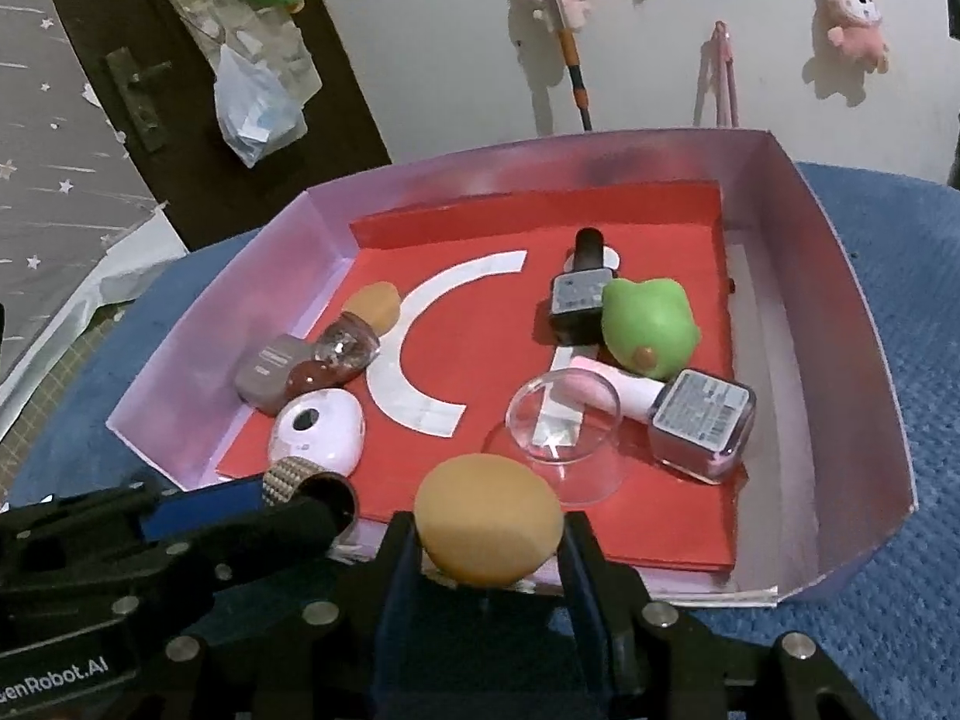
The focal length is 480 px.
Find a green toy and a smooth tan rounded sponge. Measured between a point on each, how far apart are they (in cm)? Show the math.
Green toy: at (651, 333), depth ≈ 17.0 cm
Smooth tan rounded sponge: at (488, 522), depth ≈ 10.9 cm
Offset across the image ≈ 8.2 cm
Depth offset = 17.0 - 10.9 = 6.1 cm
Total distance = sqrt(offset across the image^2 + depth offset^2) = sqrt(8.2^2 + 6.1^2) = 10.2 cm
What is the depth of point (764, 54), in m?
0.793
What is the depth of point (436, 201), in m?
0.293
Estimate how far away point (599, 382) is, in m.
0.174
